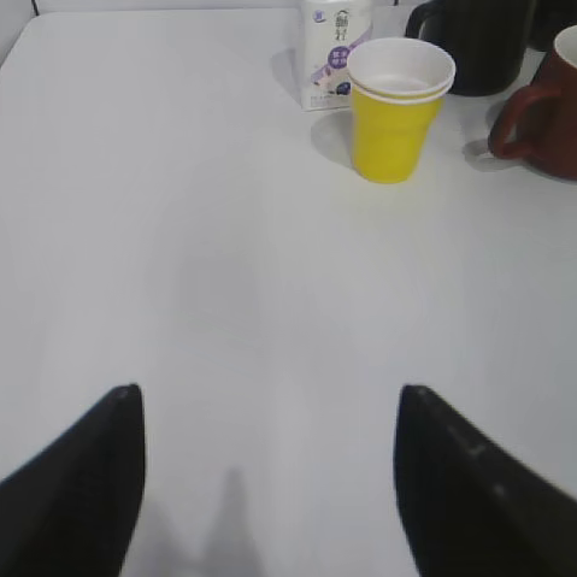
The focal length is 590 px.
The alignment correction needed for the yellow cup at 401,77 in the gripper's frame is 103 millimetres to the right and 47 millimetres up.
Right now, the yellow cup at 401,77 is 369 millimetres from the gripper tips.
